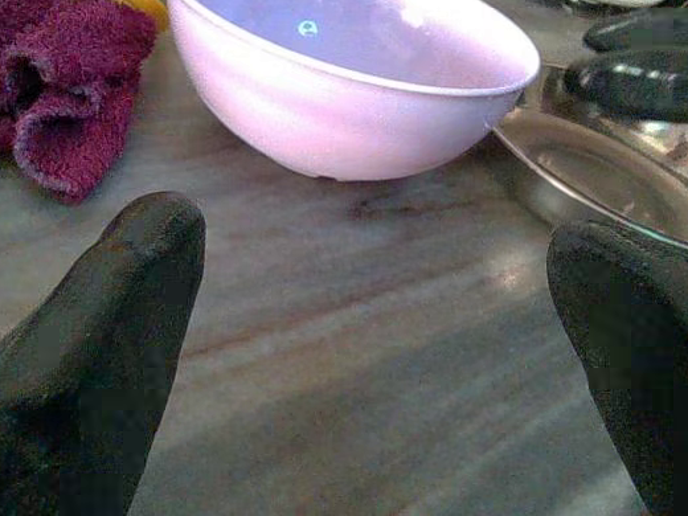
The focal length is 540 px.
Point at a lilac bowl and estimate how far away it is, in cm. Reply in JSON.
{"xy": [335, 80], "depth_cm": 14.5}
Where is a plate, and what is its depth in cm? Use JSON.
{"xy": [614, 167], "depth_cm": 27.5}
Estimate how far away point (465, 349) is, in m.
0.162
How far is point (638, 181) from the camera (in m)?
0.270
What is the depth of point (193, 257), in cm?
9.2
